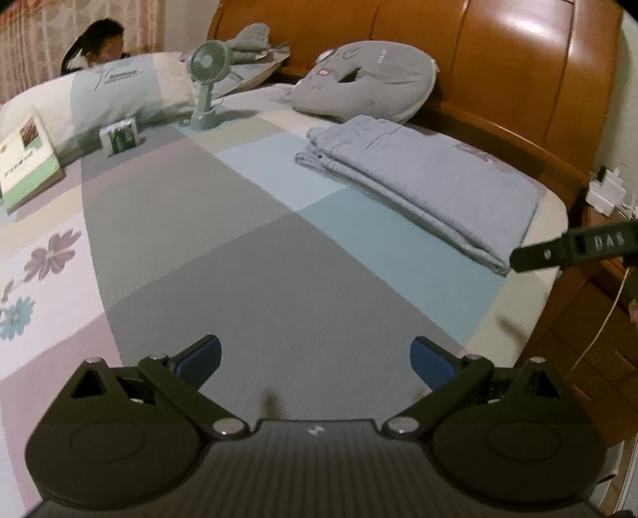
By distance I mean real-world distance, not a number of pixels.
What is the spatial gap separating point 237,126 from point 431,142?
0.41 meters

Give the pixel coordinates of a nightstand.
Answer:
(590, 319)

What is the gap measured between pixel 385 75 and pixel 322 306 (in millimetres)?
589

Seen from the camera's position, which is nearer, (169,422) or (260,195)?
(169,422)

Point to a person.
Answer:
(100,44)

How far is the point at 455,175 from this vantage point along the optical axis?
1.308 ft

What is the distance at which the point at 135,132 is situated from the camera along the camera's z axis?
49.7cm

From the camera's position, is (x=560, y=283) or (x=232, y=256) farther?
(x=560, y=283)

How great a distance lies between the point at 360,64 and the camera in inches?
23.71

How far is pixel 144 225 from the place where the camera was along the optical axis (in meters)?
0.33

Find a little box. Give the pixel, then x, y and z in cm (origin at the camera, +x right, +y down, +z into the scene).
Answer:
[122, 138], at (-41.0, -27.6, 48.5)

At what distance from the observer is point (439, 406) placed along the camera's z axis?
0.07 metres

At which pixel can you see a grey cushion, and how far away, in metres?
[367,88], 0.558 metres

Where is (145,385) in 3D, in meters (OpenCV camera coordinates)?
(-0.055, 0.038, 0.080)

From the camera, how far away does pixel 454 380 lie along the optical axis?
0.08 m

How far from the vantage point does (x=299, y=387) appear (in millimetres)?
202

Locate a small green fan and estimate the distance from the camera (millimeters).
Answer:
[207,84], 532 millimeters

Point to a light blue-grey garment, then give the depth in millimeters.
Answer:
(423, 179), 374 millimeters

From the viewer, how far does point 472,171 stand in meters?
0.41

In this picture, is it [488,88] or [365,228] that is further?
[488,88]

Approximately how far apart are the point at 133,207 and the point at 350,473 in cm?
42.7

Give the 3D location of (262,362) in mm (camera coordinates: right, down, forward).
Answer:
(-40, 71, 213)

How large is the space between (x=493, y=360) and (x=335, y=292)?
0.16 meters
